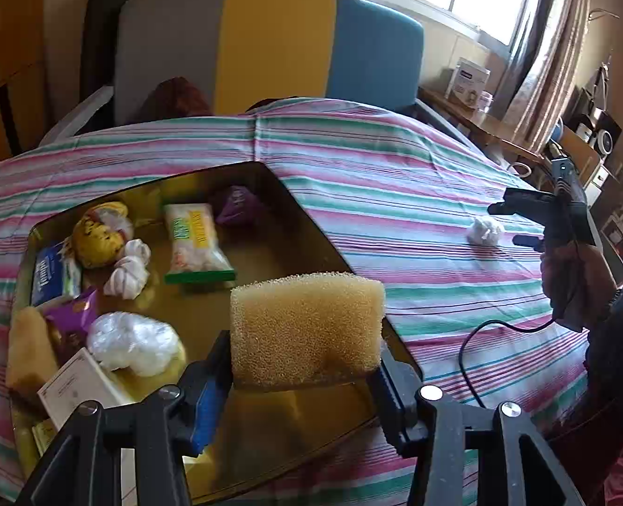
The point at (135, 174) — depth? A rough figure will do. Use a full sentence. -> The z-distance from the camera to the point at (135, 174) is 344 millimeters.
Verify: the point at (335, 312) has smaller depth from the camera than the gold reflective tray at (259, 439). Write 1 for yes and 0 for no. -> 1
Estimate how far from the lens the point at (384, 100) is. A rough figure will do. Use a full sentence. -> Looking through the camera, the point at (384, 100) is about 951 millimeters away.
